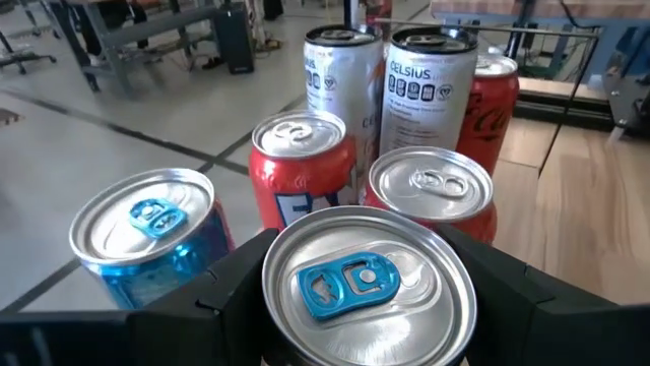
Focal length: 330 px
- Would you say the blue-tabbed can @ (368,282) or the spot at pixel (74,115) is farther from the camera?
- the spot at pixel (74,115)
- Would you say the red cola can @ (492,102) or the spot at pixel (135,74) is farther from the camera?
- the spot at pixel (135,74)
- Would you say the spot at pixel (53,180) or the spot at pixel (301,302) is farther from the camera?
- the spot at pixel (53,180)
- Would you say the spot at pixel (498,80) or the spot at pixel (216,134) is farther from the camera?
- the spot at pixel (216,134)
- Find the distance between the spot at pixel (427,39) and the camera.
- 21.4 cm
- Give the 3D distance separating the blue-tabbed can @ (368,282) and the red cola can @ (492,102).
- 22.3 cm
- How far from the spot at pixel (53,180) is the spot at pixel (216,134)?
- 103.7 cm
